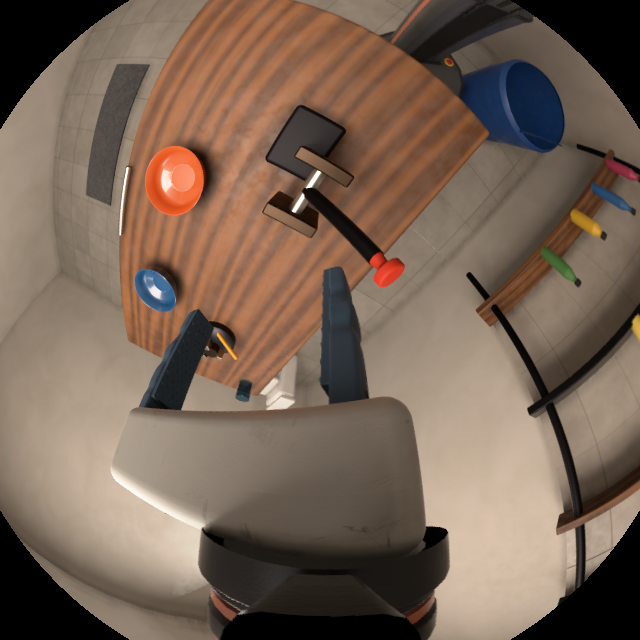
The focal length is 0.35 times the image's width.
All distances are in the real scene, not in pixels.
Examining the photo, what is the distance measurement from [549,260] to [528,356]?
0.407 metres

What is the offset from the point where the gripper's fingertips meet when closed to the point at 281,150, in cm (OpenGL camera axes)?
(-7.9, 30.4, -20.6)

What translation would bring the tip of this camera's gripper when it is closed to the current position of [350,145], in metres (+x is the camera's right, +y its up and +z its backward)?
(0.059, 0.344, -0.233)

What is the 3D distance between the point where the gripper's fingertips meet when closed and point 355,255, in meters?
0.454

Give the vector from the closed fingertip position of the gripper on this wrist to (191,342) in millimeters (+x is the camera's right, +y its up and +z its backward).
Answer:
(-93, -37, -1)

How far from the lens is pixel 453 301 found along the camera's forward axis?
1.250m

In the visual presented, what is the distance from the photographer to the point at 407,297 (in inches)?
65.39

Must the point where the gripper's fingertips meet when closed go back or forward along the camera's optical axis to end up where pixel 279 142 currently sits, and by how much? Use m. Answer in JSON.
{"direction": "forward", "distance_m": 0.194}

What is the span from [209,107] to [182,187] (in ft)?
0.681

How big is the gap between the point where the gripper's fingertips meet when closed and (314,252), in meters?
0.445

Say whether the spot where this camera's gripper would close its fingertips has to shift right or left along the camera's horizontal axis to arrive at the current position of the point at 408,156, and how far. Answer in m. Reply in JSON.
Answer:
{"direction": "right", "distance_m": 0.189}

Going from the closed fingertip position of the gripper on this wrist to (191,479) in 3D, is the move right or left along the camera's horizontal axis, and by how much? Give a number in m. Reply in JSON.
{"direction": "left", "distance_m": 0.043}

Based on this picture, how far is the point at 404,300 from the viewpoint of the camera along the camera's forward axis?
168.2 cm

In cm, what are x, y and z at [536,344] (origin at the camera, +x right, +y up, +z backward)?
(92.9, -10.5, -63.9)

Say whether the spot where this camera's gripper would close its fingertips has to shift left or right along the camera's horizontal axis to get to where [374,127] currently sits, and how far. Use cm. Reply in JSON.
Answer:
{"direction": "right", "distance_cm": 10.9}

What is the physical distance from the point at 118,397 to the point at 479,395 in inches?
101.45

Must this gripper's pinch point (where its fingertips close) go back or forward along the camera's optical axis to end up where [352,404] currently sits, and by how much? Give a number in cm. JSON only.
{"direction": "back", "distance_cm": 8.0}

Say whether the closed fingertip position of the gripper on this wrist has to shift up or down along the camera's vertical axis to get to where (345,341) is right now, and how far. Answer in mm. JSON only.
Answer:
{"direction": "down", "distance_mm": 30}

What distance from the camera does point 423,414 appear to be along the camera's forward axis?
1.117 meters

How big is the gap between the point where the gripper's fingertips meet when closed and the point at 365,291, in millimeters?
1548
